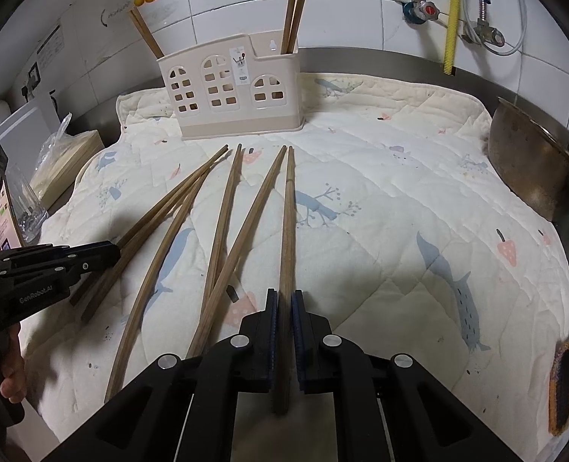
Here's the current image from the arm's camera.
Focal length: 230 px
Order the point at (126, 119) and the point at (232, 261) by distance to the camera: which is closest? the point at (232, 261)
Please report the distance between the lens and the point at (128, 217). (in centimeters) 20.4 centimeters
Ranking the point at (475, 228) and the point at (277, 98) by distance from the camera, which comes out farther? the point at (277, 98)
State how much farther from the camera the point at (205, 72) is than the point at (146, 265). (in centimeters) 8.0 centimeters
